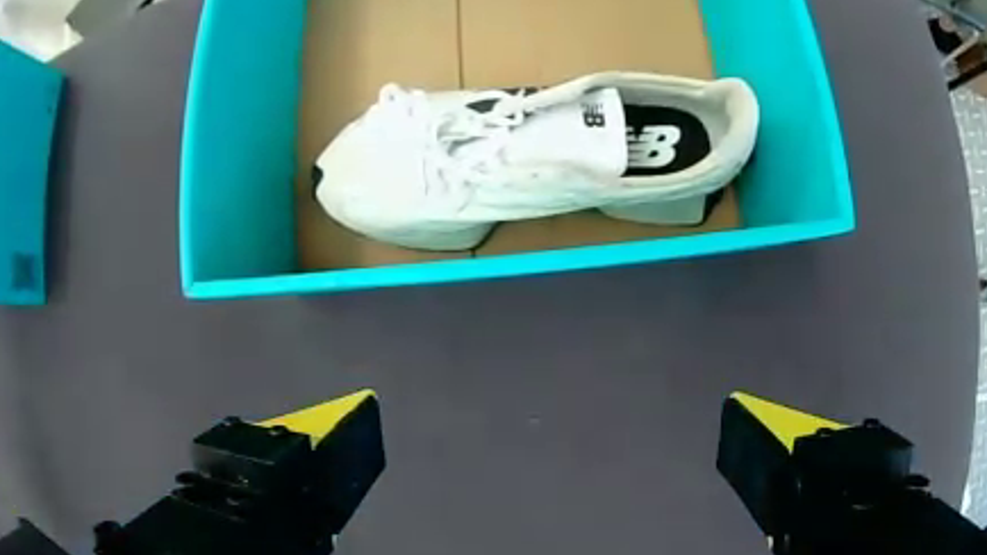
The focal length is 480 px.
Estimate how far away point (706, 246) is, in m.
0.220
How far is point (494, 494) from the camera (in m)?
0.334
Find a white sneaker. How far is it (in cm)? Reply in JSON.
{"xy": [426, 169], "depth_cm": 27.1}
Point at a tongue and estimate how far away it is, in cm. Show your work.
Position in the image: (583, 133)
Edges: (512, 133), (624, 133)
Apparent size = 624 - 512 = 112 px
Physical size: about 6.2 cm
Distance from the camera = focal length * physical size / apparent size = 480 * 6.2 / 112 = 26.6 cm
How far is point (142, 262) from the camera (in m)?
0.336
